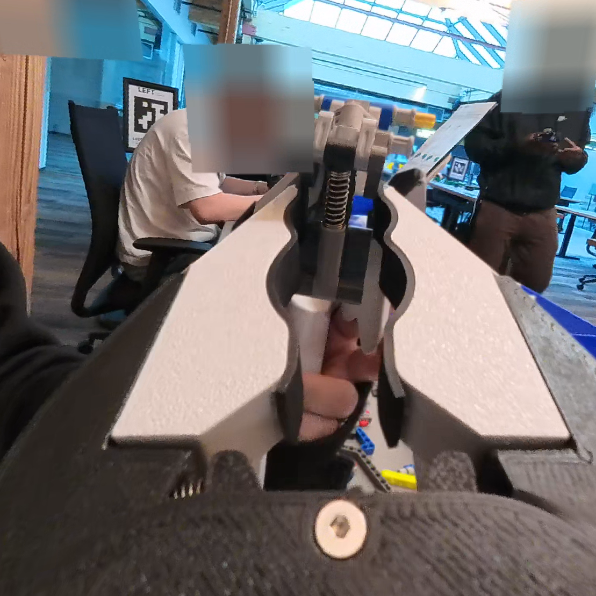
What's the depth to pixel <580, 565> (inches)? Leave out the unit.
=> 2.0
What is the distance between the camera and pixel <79, 260> (inches)? Leave out the unit.
=> 111.8
Is pixel <133, 347> further back in the scene than pixel <268, 546>?
=> Yes.
What's the distance from my viewpoint to pixel <404, 330> (inches)? Leave out the unit.
=> 3.2
As seen in the photo, which lies farther from the camera: pixel <99, 220> or pixel <304, 260>?
=> pixel <99, 220>
